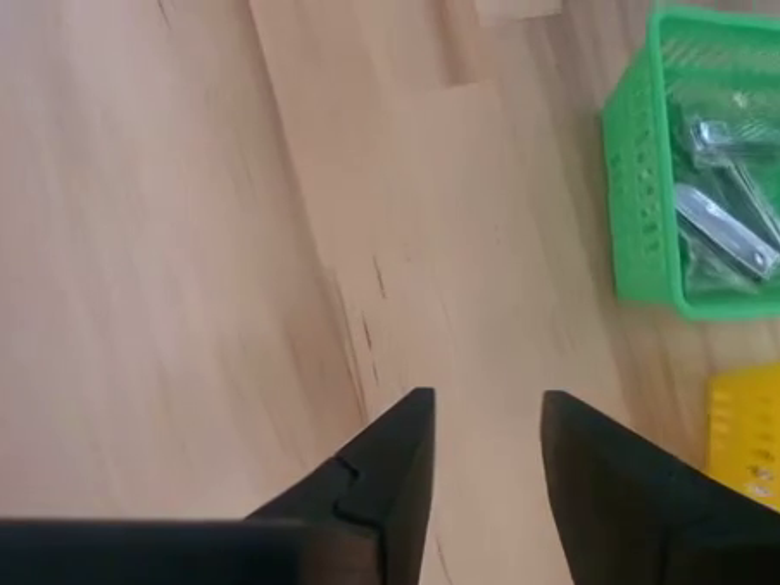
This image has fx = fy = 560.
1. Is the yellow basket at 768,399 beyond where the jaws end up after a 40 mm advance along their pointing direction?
yes
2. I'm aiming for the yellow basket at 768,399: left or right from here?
right
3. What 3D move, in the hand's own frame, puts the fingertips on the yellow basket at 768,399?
right by 112 mm / down by 50 mm / forward by 92 mm
